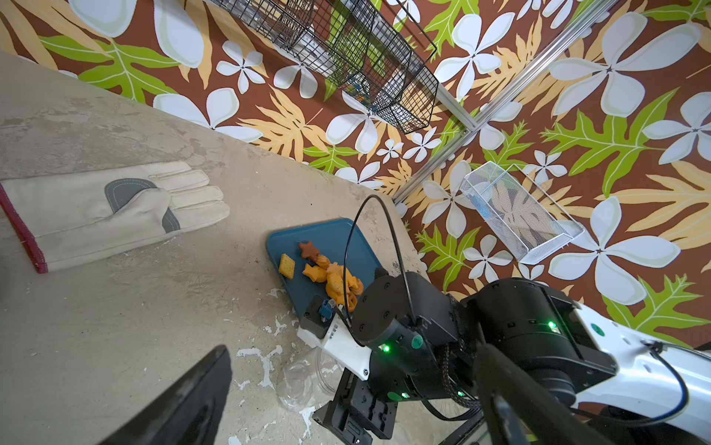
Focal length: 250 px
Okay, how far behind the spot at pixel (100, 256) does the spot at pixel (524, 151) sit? 446 mm
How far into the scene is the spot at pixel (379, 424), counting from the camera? 258 mm
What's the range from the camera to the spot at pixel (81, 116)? 414 mm
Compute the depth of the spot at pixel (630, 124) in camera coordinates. 601 mm
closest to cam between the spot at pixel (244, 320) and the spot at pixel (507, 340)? The spot at pixel (507, 340)
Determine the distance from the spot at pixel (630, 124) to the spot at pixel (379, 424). 839 mm
